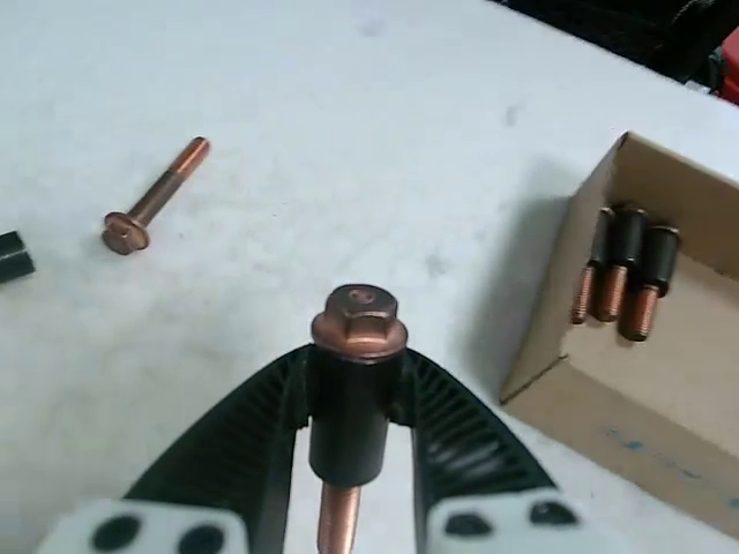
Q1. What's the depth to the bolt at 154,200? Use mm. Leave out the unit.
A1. 238

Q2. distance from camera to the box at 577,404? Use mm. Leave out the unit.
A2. 197

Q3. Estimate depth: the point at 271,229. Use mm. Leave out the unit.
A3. 253

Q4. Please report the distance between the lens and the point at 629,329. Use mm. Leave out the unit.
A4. 254

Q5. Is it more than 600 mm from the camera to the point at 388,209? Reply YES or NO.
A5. NO

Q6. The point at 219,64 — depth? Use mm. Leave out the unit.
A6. 312

